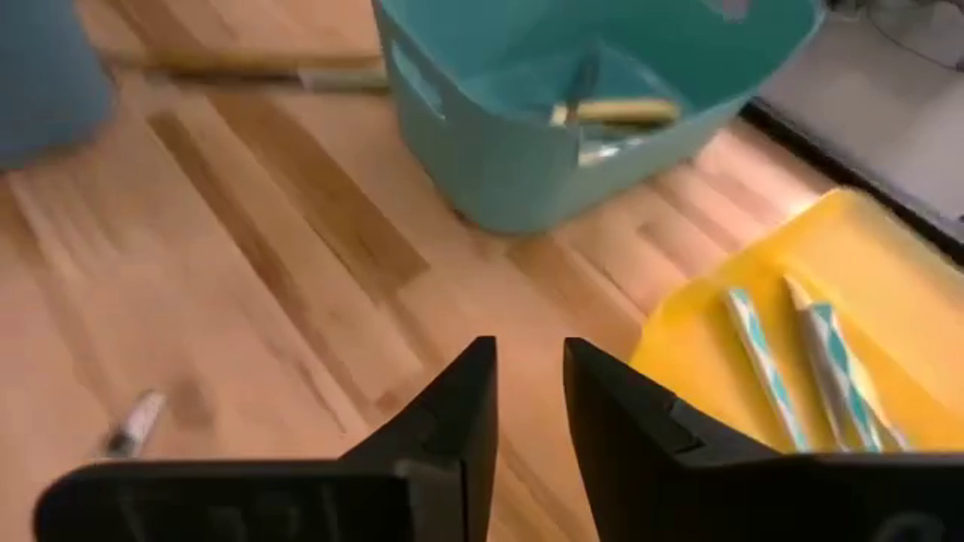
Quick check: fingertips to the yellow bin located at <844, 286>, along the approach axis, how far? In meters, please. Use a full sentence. Only counting the approach direction, the yellow bin located at <844, 286> is forward of the fingertip plane by 0.229 m.
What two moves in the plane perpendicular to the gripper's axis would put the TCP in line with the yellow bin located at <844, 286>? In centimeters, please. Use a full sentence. The alignment correction needed for the yellow bin located at <844, 286> in the tool frame is 24.4 cm right and 7.9 cm down.
